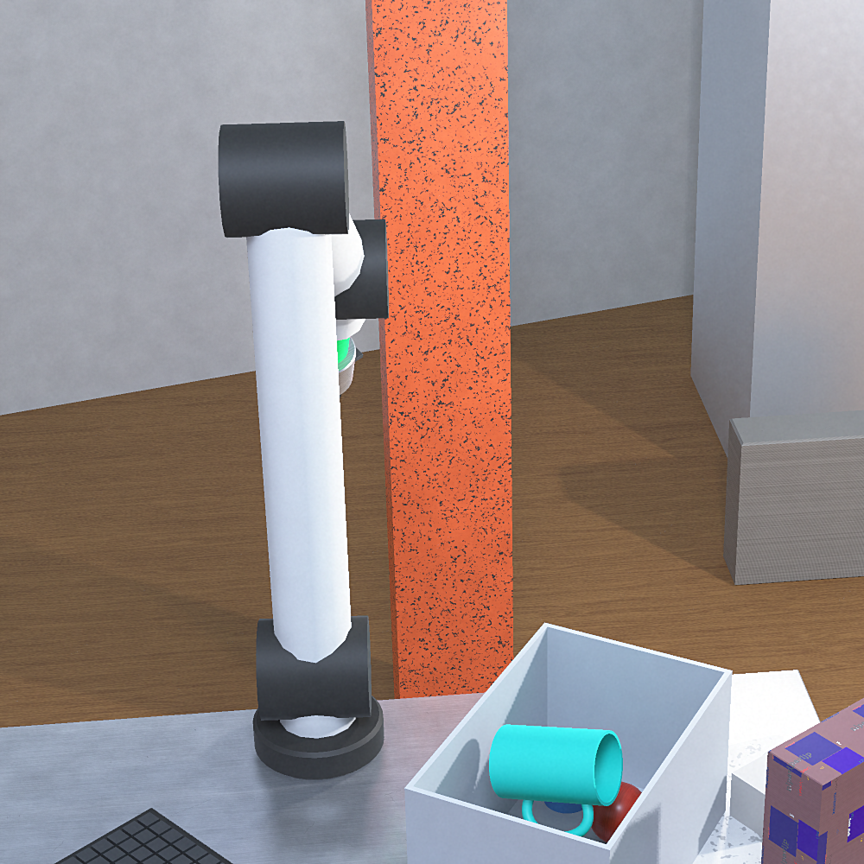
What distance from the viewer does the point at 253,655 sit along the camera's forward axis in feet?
12.365

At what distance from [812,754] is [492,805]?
36.5 cm

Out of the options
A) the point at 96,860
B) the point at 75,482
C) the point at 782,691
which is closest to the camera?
the point at 96,860

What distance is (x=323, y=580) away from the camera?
2.111m

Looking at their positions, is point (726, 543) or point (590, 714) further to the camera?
point (726, 543)

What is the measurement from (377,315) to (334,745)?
447 mm

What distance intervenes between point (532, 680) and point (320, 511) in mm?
274

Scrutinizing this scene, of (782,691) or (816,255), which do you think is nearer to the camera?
(782,691)

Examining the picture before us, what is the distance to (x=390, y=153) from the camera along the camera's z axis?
295.3 centimetres

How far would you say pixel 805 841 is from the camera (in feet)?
6.109

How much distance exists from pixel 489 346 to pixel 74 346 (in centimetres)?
174.2

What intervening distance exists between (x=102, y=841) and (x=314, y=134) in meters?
0.727

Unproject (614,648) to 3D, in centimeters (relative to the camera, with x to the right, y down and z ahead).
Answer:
(18.1, 21.5, 209.3)

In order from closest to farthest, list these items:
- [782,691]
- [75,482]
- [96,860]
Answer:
[96,860] < [782,691] < [75,482]

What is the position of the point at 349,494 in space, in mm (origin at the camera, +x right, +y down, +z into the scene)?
(-167, 127, 4275)

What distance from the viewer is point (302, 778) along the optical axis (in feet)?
7.165

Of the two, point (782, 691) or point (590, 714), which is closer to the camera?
point (590, 714)

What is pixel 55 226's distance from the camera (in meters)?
4.481

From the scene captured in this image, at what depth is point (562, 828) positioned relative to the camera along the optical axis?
2102 mm

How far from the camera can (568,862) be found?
1.840 metres

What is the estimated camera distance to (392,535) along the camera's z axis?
326.5 cm

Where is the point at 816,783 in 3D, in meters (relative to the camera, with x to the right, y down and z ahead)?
(0.333, 0.304, 1.824)

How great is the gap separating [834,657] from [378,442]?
117.6 centimetres
